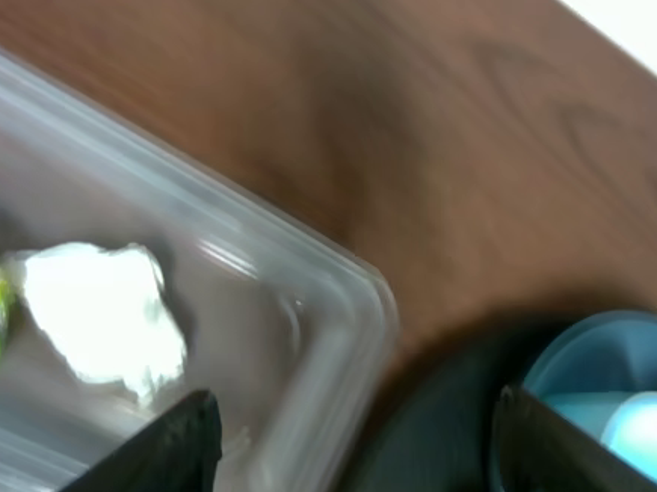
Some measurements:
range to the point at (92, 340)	259 millimeters
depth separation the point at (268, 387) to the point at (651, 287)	89 millimeters
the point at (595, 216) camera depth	377 millimeters
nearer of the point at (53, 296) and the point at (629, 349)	the point at (53, 296)
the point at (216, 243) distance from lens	297 millimeters
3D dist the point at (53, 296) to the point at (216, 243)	88 millimeters
